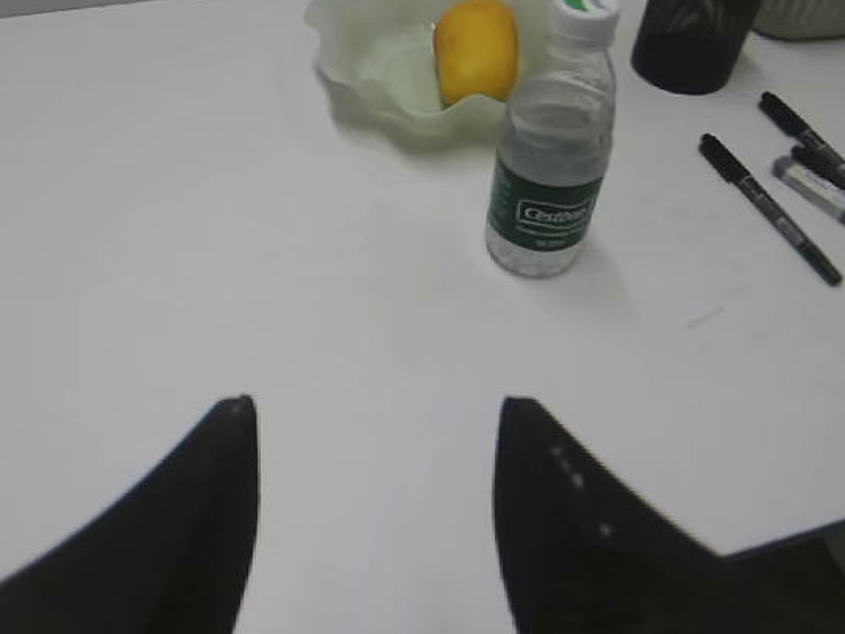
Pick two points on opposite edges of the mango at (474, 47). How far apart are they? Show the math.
True size: about 5.9 cm
Edge pixels: (435, 51), (517, 44)
Size in pixels = sqrt((517 - 435)^2 + (51 - 44)^2) = 82 px
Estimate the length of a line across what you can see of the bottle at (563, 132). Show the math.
True size: about 5.7 cm
Edge pixels: (503, 120), (612, 142)
Size in pixels = sqrt((612 - 503)^2 + (142 - 120)^2) = 111 px
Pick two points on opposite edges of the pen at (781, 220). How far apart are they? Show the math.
True size: about 13.4 cm
Edge pixels: (701, 139), (841, 281)
Size in pixels = sqrt((841 - 701)^2 + (281 - 139)^2) = 199 px
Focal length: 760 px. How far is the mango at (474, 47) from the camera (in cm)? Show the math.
Depth = focal length * true size / size in pixels = 760 * 5.9 / 82 = 54.7 cm
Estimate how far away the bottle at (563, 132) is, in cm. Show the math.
Depth = focal length * true size / size in pixels = 760 * 5.7 / 111 = 39.0 cm
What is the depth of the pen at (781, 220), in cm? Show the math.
Depth = focal length * true size / size in pixels = 760 * 13.4 / 199 = 51.2 cm
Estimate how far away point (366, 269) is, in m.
0.460
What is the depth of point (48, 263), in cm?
46.0
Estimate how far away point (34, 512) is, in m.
0.355
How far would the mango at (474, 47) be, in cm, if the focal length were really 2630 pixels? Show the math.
Depth = focal length * true size / size in pixels = 2630 * 5.9 / 82 = 189.2 cm
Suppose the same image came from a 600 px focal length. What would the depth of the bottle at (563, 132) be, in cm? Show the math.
Depth = focal length * true size / size in pixels = 600 * 5.7 / 111 = 30.8 cm
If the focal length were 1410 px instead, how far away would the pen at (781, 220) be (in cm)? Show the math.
Depth = focal length * true size / size in pixels = 1410 * 13.4 / 199 = 94.9 cm
